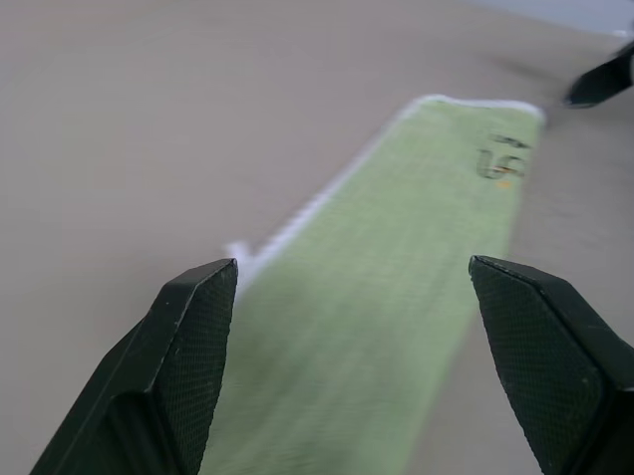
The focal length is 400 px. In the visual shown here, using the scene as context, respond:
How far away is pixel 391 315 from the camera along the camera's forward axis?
187 mm

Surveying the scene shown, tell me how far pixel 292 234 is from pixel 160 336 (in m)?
0.151

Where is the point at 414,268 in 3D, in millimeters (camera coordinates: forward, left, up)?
(208, -51, -16)

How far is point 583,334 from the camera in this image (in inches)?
2.51

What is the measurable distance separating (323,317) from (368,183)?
0.335ft

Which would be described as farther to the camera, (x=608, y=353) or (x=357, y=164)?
(x=357, y=164)

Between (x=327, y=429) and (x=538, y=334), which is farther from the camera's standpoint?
(x=327, y=429)

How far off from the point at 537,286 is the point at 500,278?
0.042 ft

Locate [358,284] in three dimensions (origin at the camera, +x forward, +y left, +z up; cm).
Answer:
(19.6, -2.1, -2.3)

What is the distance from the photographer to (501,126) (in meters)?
0.305

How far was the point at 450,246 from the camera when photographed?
0.221 m

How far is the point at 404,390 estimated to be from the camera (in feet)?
0.528

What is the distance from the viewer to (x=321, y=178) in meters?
0.250

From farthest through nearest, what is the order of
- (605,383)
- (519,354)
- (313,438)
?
(313,438) > (519,354) > (605,383)

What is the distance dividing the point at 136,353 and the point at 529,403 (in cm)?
7.2

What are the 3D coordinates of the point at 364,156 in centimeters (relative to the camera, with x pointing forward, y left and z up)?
(26.6, -3.2, 5.5)

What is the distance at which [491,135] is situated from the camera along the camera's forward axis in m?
0.295

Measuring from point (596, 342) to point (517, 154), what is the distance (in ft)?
0.841

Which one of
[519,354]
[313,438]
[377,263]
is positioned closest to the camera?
[519,354]

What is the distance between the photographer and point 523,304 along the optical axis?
0.078 m

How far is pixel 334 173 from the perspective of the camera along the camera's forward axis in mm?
254

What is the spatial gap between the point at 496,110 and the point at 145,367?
337mm
